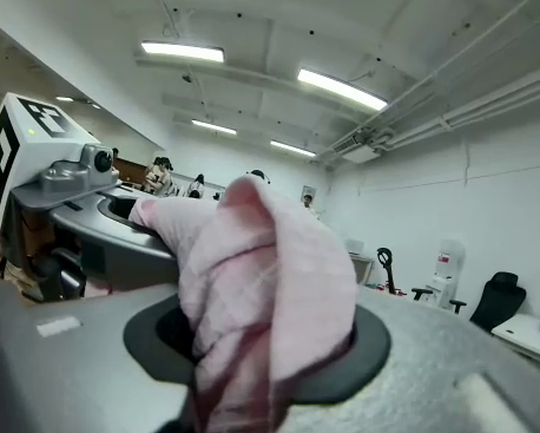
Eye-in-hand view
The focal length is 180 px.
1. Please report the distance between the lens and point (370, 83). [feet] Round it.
About 7 feet.
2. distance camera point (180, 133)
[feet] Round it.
About 16 feet.
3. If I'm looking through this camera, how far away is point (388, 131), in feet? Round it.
Roughly 8 feet.
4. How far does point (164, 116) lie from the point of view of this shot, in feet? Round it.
Around 14 feet.
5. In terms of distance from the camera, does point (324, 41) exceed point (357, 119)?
no
